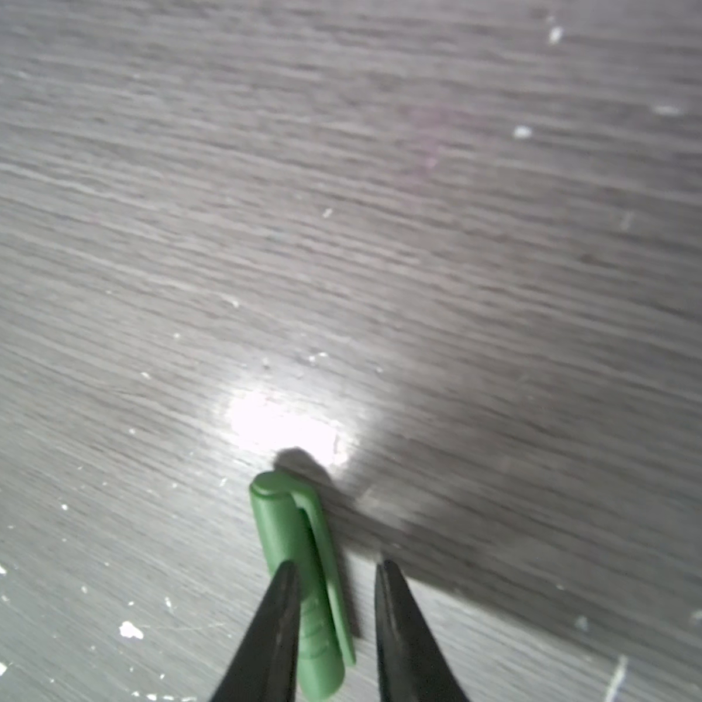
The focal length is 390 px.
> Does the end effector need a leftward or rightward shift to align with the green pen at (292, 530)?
left
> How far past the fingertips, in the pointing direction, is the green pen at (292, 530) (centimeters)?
roughly 0.8 cm
